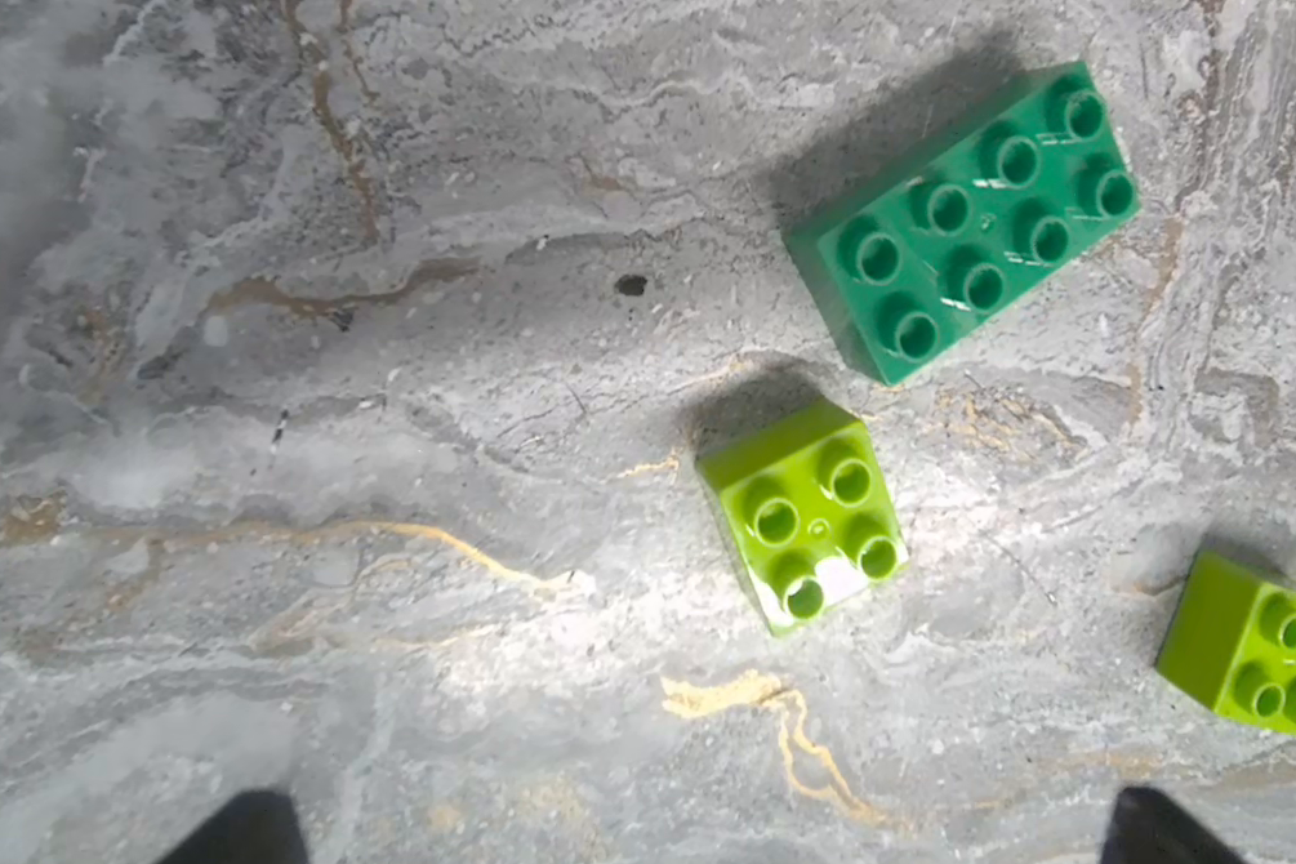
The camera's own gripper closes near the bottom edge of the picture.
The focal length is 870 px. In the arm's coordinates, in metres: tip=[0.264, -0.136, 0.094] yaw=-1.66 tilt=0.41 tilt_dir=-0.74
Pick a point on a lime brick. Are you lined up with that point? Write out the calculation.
Lime brick: pixel (1260, 644)
Going straight down, the gripper lands at: (602, 569)
Offset right in the picture: about 0.146 m
Offset up in the picture: about -0.024 m
Picture right, in the arm's axes = (cos(yaw), sin(yaw)) = (cos(-1.66), sin(-1.66)) = (-0.089, -0.996)
Picture up, in the arm's axes = (-sin(yaw), cos(yaw)) = (0.996, -0.089)
Move = offset right * picture right + offset up * picture up = 0.146 * (-0.089, -0.996) + (-0.024) * (0.996, -0.089) = (-0.037, -0.143) m
New position = tip + move = (0.264, -0.136) + (-0.037, -0.143) = (0.227, -0.279) m
Length of the move = sqrt((-0.037)^2 + (-0.143)^2) = 0.148 m
Lined up (within 0.02 m)? 0.148 >= 0.02, so no
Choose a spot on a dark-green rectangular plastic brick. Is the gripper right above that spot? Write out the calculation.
Dark-green rectangular plastic brick: pixel (1002, 197)
Going straight down, the gripper lands at: (602, 569)
Offset right in the picture: about 0.072 m
Offset up in the picture: about 0.069 m
Picture right, in the arm's axes = (cos(yaw), sin(yaw)) = (cos(-1.66), sin(-1.66)) = (-0.089, -0.996)
Picture up, in the arm's axes = (-sin(yaw), cos(yaw)) = (0.996, -0.089)
Move = offset right * picture right + offset up * picture up = 0.072 * (-0.089, -0.996) + 0.069 * (0.996, -0.089) = (0.062, -0.078) m
New position = tip + move = (0.264, -0.136) + (0.062, -0.078) = (0.326, -0.214) m
Length of the move = sqrt(0.062^2 + (-0.078)^2) = 0.100 m
Lined up (within 0.02 m)? 0.100 >= 0.02, so no
